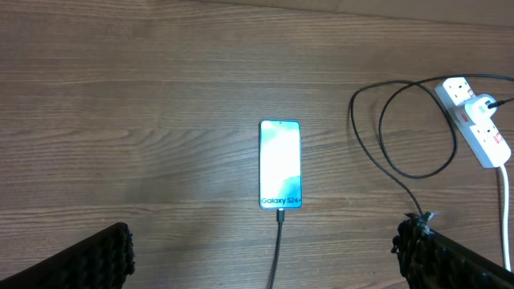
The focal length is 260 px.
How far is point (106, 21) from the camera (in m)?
0.467
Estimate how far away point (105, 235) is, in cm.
7.8
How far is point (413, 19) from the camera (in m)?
0.586
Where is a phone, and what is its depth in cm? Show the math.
Location: (281, 141)
Endpoints: (280, 120), (280, 208)
Apparent size = 208 - 120 = 88 px
Real size ≈ 15.7 cm
Distance from the camera = focal length × real size / apparent size = 260 × 15.7 / 88 = 46.4 cm
